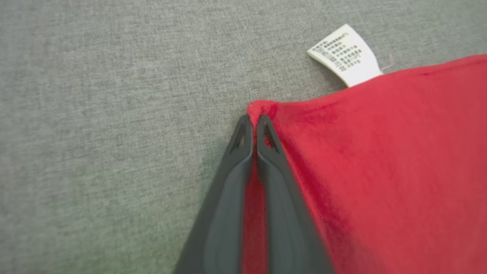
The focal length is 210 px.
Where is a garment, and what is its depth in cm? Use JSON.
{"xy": [405, 146], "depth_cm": 10.0}
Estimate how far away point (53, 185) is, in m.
0.078
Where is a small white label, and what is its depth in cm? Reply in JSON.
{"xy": [343, 52], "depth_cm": 10.8}
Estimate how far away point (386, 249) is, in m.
0.086
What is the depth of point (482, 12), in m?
0.136
